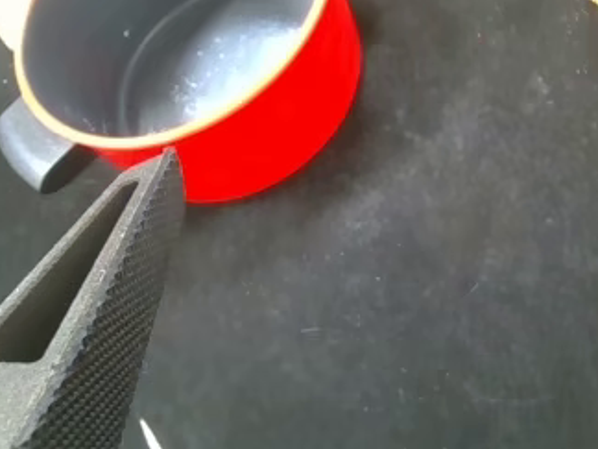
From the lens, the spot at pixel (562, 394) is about 209 millimeters away.
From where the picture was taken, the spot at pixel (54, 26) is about 290 millimeters away.
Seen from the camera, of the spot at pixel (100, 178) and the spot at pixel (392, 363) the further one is the spot at pixel (100, 178).
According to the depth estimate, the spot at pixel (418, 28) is 286 millimeters from the camera.
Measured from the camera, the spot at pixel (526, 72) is 259 millimeters away.
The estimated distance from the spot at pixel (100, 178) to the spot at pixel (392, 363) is 178 millimeters.
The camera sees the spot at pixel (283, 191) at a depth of 277 millimeters.
